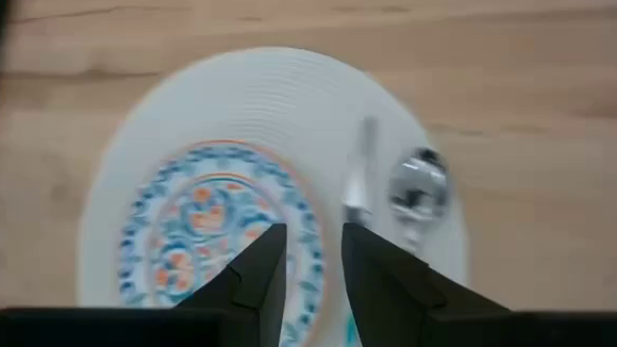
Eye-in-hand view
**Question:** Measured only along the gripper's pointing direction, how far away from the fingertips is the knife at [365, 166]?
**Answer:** Estimated 158 mm.

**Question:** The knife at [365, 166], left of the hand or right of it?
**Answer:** Confirmed: right.

